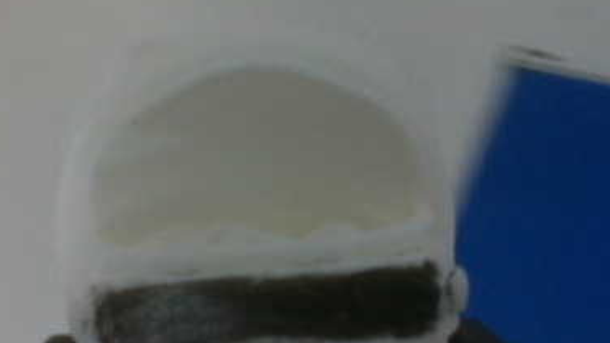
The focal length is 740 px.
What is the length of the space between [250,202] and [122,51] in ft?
0.328

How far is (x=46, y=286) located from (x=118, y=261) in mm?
118

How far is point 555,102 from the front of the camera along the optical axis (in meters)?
0.200

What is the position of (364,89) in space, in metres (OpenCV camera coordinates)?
(0.015, -0.021, 0.193)

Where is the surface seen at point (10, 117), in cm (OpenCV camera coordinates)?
(-7.4, -1.4, 18.2)

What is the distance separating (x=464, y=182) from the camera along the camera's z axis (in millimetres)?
203

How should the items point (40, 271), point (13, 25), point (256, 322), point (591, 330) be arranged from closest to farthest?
1. point (256, 322)
2. point (13, 25)
3. point (40, 271)
4. point (591, 330)

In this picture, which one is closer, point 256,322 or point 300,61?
point 256,322

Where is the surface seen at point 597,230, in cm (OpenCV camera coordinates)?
(8.1, 1.7, 21.2)

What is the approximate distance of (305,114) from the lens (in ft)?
0.315

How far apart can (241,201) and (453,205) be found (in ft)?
0.391

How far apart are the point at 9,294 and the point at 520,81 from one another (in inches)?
5.80

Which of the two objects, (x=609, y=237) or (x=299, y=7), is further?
(x=609, y=237)

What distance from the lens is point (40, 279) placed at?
19.7 centimetres

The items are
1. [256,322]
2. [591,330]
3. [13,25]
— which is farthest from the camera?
[591,330]

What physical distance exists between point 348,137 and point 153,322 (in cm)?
3.4

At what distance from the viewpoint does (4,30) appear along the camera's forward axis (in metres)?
0.176

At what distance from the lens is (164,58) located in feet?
0.602

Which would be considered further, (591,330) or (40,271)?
(591,330)

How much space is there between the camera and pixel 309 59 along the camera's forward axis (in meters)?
0.189

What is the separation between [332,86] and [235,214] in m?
0.021

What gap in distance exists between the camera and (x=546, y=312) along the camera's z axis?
0.716ft

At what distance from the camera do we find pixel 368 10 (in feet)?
0.617
